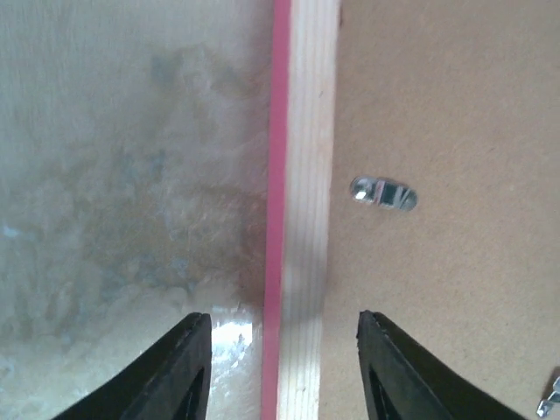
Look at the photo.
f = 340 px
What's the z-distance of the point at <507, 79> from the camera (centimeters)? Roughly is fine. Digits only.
13
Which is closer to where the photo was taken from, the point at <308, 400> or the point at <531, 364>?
point at <308, 400>
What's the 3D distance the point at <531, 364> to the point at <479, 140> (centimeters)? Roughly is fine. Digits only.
10
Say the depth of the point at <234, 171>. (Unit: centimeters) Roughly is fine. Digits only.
11
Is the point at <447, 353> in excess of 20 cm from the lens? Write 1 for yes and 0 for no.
0
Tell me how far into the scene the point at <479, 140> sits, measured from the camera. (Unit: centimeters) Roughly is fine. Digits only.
13
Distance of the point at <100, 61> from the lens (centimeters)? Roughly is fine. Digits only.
10
